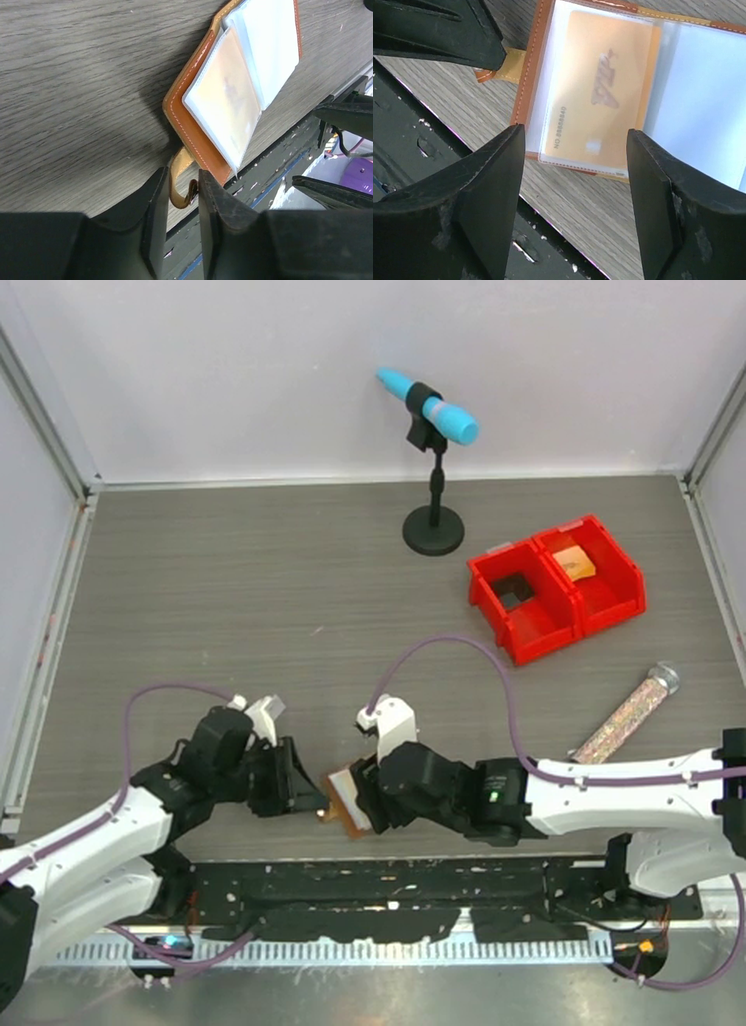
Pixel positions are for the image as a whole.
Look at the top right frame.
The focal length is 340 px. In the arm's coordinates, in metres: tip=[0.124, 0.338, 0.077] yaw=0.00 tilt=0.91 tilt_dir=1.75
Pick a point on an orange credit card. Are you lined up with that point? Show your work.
Orange credit card: pixel (602, 93)
Spot straight below the gripper: (594, 128)
Gap right in the image ≈ 0.005 m
Gap up in the image ≈ 0.020 m
Image right, in the arm's axes = (cos(yaw), sin(yaw)) = (cos(0.00), sin(0.00)) = (1.000, 0.000)
Image up, in the arm's axes = (-sin(yaw), cos(yaw)) = (0.000, 1.000)
Move = gap right × image right + gap up × image up = 0.005 × (1.000, 0.000) + 0.020 × (0.000, 1.000) = (0.005, 0.020) m
Goal = tip + move = (0.124, 0.338) + (0.005, 0.020) = (0.129, 0.358) m
Distance to move = √(0.005² + 0.020²) = 0.021 m
Lined up (within 0.02 m)? 0.021 ≥ 0.02, so no
